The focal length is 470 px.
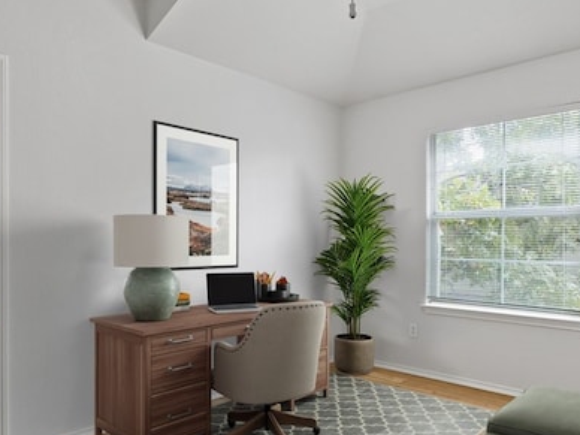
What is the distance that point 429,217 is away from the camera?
4279mm

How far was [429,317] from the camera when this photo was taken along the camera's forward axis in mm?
4173

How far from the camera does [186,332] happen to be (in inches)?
105

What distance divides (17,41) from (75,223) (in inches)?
41.6

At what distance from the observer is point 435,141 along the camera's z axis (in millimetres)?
4300

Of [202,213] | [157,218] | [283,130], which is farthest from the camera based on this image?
[283,130]

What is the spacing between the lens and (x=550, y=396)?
211cm

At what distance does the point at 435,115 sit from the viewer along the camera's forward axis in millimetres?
4241

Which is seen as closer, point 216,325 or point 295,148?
point 216,325

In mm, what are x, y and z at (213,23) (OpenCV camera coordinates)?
(-536, -1344, 3369)

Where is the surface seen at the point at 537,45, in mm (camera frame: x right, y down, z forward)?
(1813, -1253, 3537)

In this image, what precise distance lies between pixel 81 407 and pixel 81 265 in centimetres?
88

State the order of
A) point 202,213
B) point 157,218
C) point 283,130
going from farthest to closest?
point 283,130 > point 202,213 > point 157,218

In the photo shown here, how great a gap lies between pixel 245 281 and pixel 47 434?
1.56m

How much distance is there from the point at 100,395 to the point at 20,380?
17.8 inches

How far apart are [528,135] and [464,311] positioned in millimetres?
1503

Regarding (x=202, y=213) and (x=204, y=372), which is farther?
(x=202, y=213)

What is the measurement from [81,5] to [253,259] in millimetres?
2187

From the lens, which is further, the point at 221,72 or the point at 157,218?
the point at 221,72

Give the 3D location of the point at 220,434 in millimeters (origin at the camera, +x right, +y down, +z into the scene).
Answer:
(-437, 1362, 2903)

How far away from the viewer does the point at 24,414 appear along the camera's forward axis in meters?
2.63

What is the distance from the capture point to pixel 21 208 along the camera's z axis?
2.67 meters

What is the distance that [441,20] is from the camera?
11.7 ft
